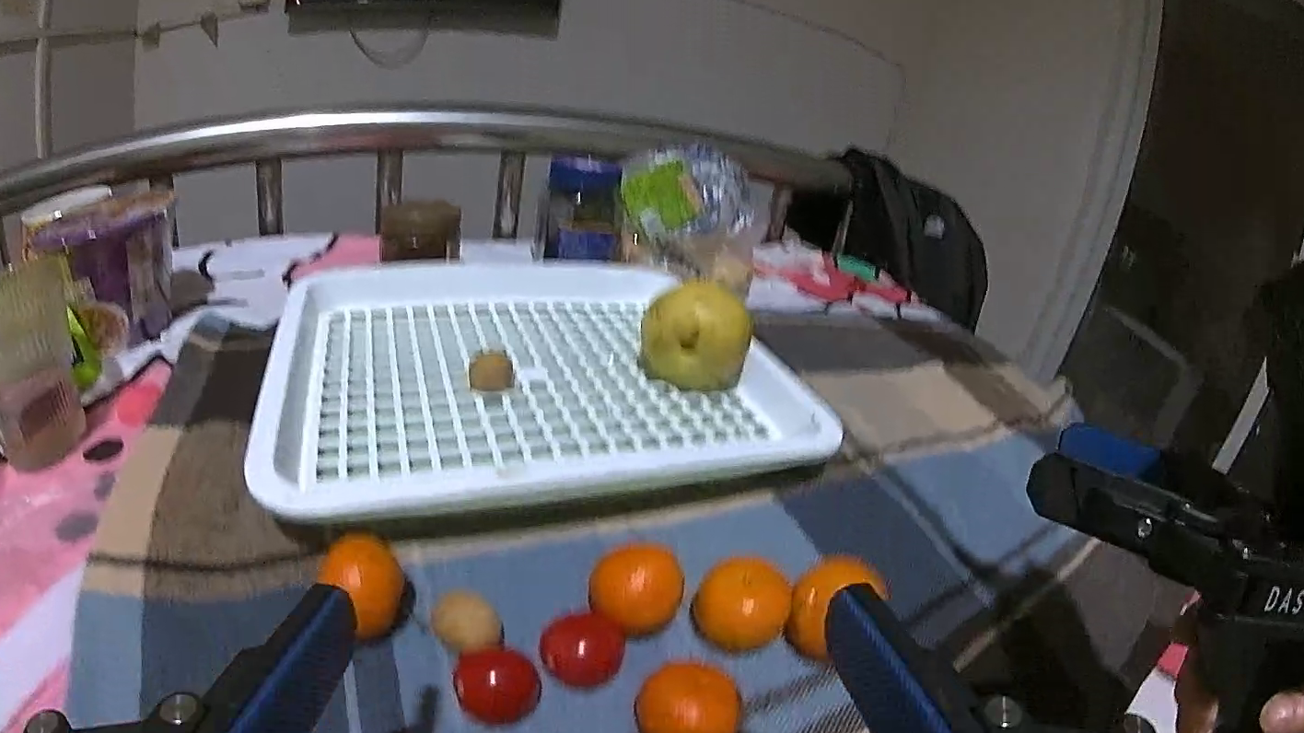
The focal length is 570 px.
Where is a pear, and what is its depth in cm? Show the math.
Location: (697, 348)
Edges: (689, 391), (702, 279)
Apparent size = √((702 - 689)² + (391 - 279)²) = 113 px
Actual size ≈ 7.1 cm
Depth = focal length × actual size / apparent size = 570 × 7.1 / 113 = 35.8 cm
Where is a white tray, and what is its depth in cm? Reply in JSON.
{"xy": [543, 472], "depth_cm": 24.0}
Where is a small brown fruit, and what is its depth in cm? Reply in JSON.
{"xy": [493, 371], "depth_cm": 31.8}
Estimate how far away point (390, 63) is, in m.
1.28
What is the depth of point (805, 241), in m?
0.88
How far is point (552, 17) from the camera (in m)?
1.33
